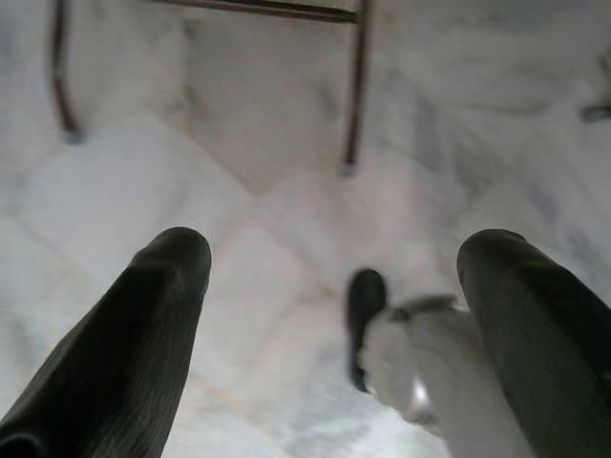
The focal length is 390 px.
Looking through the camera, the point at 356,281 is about 61.1 centimeters away.
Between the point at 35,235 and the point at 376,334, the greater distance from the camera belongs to the point at 35,235.
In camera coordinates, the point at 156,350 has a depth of 6.7 centimeters.
